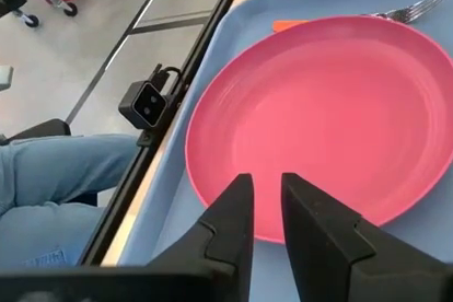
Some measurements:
the fork at (411, 12) L-R distance from jaws - Right by 6.8 in
Image up/down needed from the gripper's centerline for the fork at (411, 12) - Up
measured depth of the fork at (411, 12) - 14.7 in
sideways offset of the plate at (334, 105) from fingertips - Right by 3.2 in
remaining TCP advance to the plate at (334, 105) - 9.4 in
